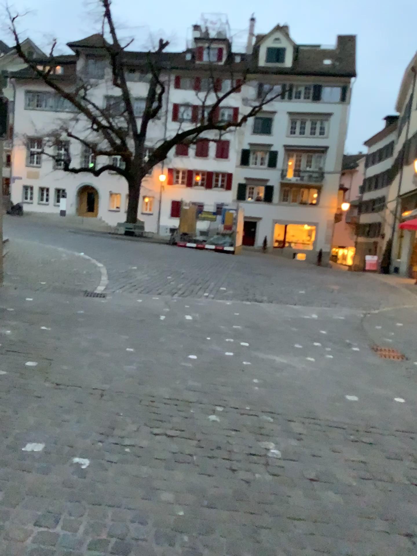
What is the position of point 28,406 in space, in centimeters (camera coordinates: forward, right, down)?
(312, -123, 92)

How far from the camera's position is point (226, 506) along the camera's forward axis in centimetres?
226

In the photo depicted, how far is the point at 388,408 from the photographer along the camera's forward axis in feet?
13.1

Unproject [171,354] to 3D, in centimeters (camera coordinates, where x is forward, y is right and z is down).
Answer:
(476, -38, 86)

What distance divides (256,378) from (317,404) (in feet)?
2.27

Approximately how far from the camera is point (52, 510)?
205 centimetres

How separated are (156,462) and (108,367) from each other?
1670 millimetres

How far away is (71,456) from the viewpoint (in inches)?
99.8

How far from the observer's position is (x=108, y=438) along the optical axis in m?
2.79

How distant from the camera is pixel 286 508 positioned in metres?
2.30

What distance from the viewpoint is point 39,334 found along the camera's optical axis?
4816 millimetres

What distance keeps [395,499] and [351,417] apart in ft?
3.87

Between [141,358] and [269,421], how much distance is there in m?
1.60

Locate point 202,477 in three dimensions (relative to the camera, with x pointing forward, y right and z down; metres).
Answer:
(2.48, -0.03, 1.12)

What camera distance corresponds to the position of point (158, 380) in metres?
3.96

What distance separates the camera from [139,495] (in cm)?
225
